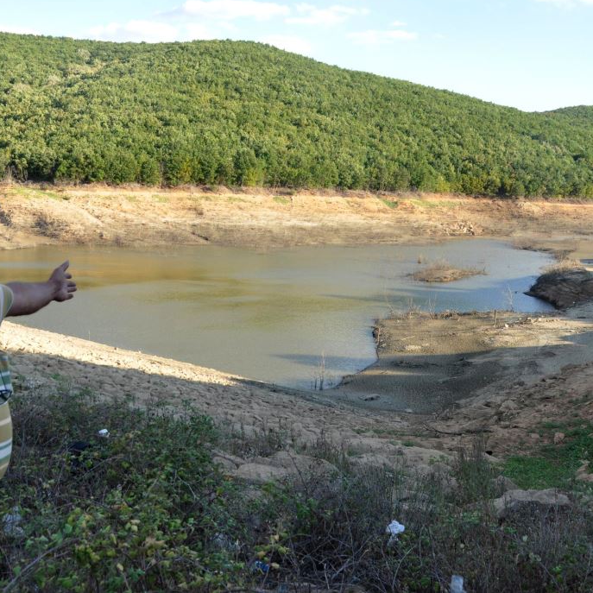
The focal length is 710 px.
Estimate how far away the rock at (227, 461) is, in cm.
584.4
